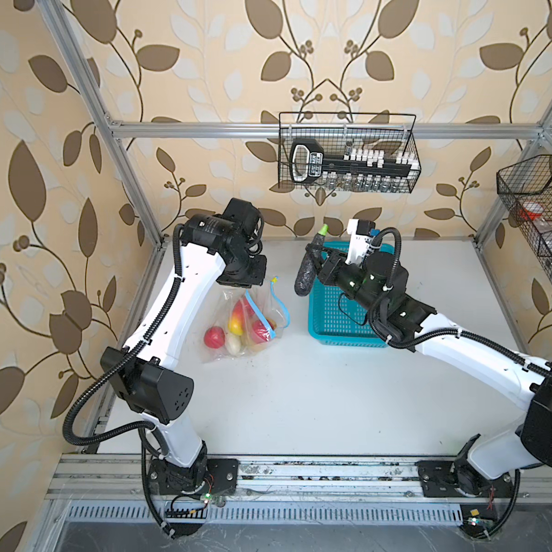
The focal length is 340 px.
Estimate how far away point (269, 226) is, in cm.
122.0
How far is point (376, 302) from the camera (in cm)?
57.4
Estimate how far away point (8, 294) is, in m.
0.63
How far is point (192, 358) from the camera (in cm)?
92.5
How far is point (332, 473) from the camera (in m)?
0.76
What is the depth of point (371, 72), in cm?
83.5
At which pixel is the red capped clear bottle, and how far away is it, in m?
(531, 211), 0.820 m
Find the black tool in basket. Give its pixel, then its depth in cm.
(307, 156), 83.6 cm
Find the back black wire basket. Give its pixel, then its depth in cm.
(335, 151), 87.3 cm
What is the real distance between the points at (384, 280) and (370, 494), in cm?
50.7
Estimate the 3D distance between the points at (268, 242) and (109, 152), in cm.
55.1
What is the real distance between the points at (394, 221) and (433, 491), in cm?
80.4
